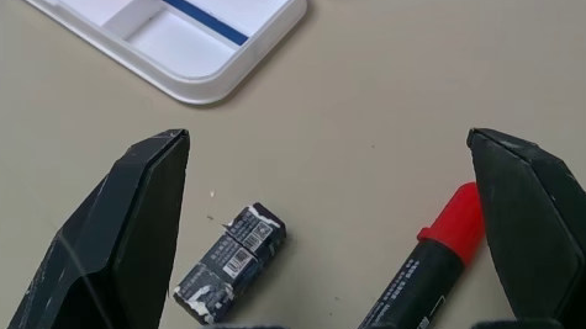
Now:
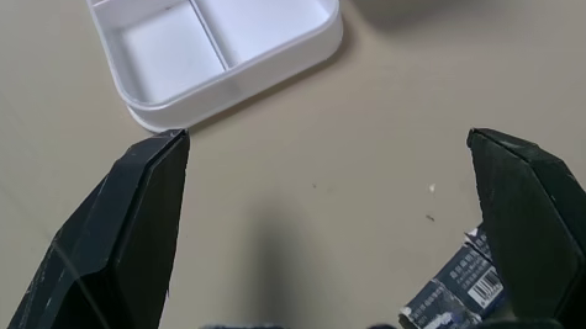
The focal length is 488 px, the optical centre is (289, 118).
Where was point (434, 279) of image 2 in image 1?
[197, 261]
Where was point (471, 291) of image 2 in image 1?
[223, 266]
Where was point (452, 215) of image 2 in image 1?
[218, 211]
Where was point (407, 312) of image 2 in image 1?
[175, 289]
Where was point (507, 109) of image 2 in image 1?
[265, 125]
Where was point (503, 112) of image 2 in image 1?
[262, 128]
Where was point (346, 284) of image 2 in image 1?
hidden
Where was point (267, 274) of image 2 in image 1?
hidden
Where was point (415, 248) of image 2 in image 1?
[189, 241]
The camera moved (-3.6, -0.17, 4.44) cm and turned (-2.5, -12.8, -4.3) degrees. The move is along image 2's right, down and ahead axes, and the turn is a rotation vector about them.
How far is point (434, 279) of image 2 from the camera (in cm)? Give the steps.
In image 1: (197, 261)
Lens distortion: small
With the camera's turn undone = (197, 261) rotated by (2.5, 12.8, 4.3) degrees = (298, 233)
Disparity in x = 298 − 434 = -136 px
Pixels from centre = 298 − 289 = 9 px
Depth = (focal length × move right − pixels from centre × move ahead) ÷ disparity = (488 × (-3.6) − 9 × 4.44) ÷ (-136) = (-1756.8 − 39.96) ÷ (-136) = -1796.76 ÷ (-136) = 13.2 cm
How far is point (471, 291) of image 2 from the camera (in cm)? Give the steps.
In image 1: (223, 266)
Lens distortion: small
With the camera's turn undone = (223, 266) rotated by (2.5, 12.8, 4.3) degrees = (323, 241)
Disparity in x = 323 − 471 = -148 px
Pixels from centre = 323 − 289 = 34 px
Depth = (focal length × move right − pixels from centre × move ahead) ÷ disparity = (488 × (-3.6) − 34 × 4.44) ÷ (-148) = (-1756.8 − 150.96) ÷ (-148) = -1907.76 ÷ (-148) = 12.9 cm
